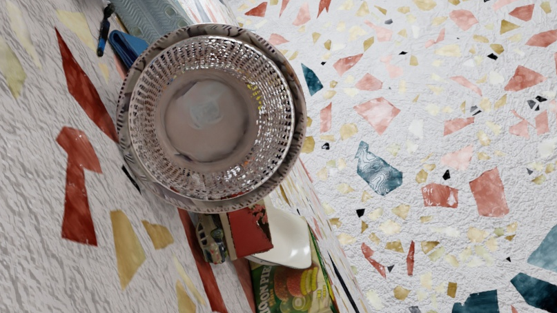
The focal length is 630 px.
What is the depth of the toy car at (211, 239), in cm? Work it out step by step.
Edges: (206, 214), (216, 264)
True size ≈ 6.9 cm
Size in pixels = sqrt((216 - 206)^2 + (264 - 214)^2) = 51 px
Distance = focal length * true size / size in pixels = 630 * 6.9 / 51 = 85.2 cm
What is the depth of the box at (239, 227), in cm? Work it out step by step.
Edges: (198, 241), (269, 224)
True size ≈ 10.6 cm
Size in pixels = sqrt((269 - 198)^2 + (241 - 224)^2) = 73 px
Distance = focal length * true size / size in pixels = 630 * 10.6 / 73 = 91.5 cm
